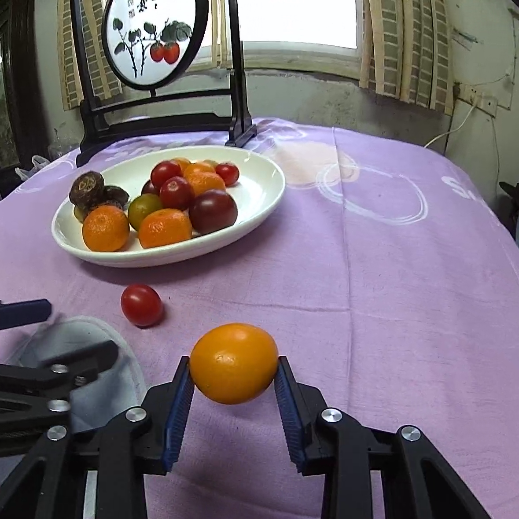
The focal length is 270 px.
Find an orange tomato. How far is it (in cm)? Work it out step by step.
Pixel: (234, 360)
Opposite edges: (189, 363), (277, 363)
Size in pixels = 277 - 189 = 88 px
True size ≈ 3.6 cm
Depth = focal length × true size / size in pixels = 270 × 3.6 / 88 = 11.0 cm
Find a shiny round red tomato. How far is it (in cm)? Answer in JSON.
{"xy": [168, 169], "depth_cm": 22.5}
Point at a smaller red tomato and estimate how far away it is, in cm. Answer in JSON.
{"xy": [141, 304], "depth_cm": 17.3}
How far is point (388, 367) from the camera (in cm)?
14.9
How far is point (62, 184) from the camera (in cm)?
38.6
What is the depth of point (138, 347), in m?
0.172
